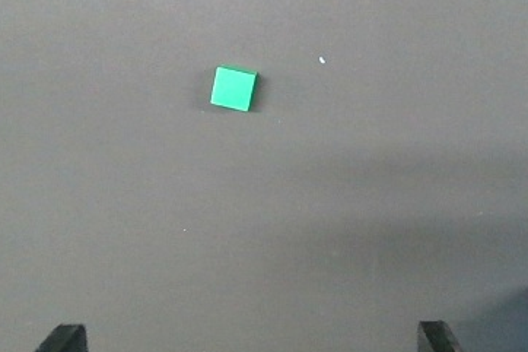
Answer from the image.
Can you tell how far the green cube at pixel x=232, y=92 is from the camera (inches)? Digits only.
21.3
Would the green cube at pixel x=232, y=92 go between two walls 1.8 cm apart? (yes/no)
No
